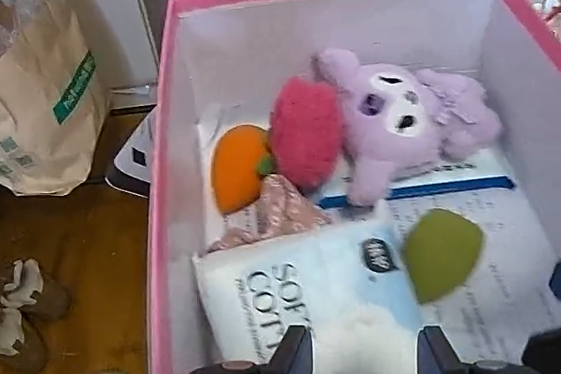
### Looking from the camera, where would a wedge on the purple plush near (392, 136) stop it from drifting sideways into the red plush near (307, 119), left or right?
left

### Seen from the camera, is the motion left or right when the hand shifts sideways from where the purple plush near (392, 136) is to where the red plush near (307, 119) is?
left

